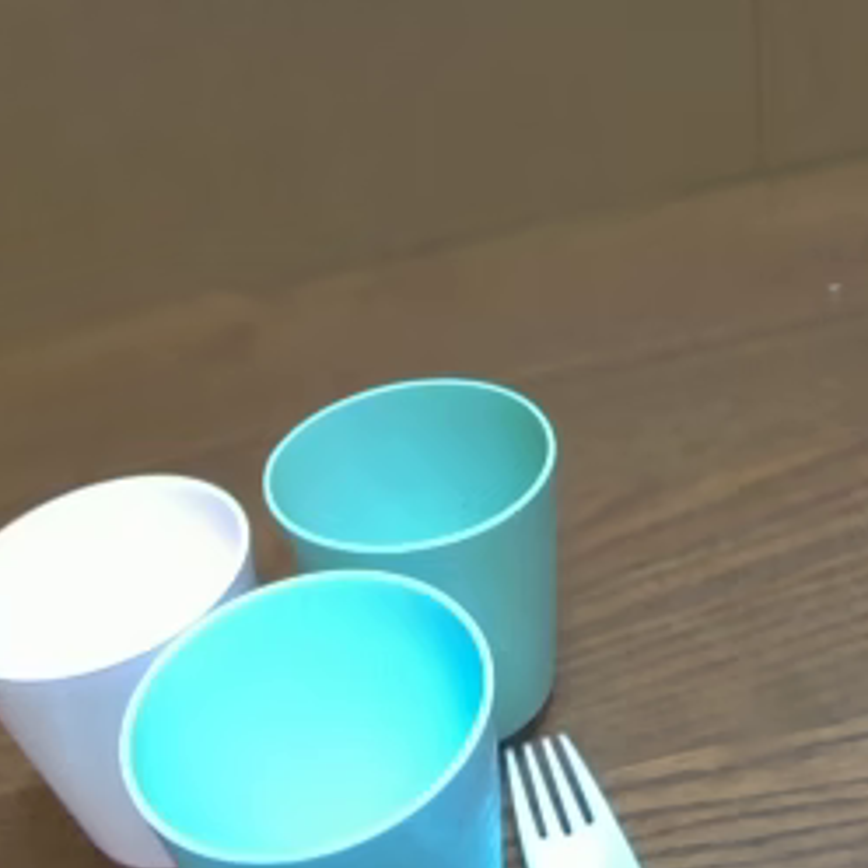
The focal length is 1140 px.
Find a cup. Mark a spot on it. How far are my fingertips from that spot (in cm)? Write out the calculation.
Where the fingertips would meet: pixel (394, 791), depth: about 9.5 cm
Cup: pixel (110, 565), depth: about 30.3 cm
Ahead = object depth - fingertip depth = 30.3 - 9.5 = 20.8 cm
Right of the fingertips: about -7.8 cm
Down from the fingertips: about 1.3 cm
Distance = sqrt(ahead^2 + right^2 + down^2) = sqrt(20.8^2 + (-7.8)^2 + 1.3^2) = 22.3 cm
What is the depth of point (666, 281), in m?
0.53
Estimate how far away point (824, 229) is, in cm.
54.7
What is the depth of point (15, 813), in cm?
32.4
